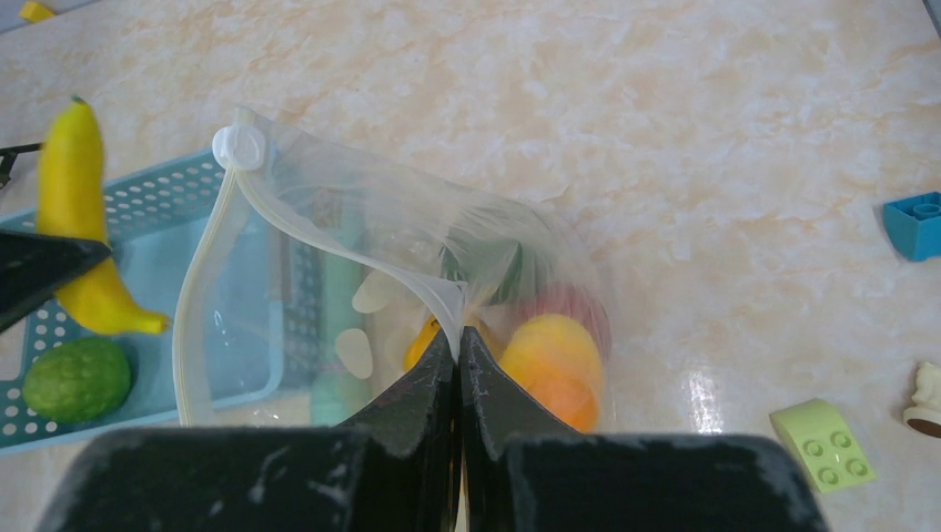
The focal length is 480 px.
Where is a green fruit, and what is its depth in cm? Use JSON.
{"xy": [77, 385], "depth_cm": 39.4}
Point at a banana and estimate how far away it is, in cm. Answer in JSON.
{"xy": [95, 299], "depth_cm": 31.5}
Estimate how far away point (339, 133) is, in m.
0.464
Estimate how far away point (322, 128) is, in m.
0.471
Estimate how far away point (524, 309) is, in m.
0.359
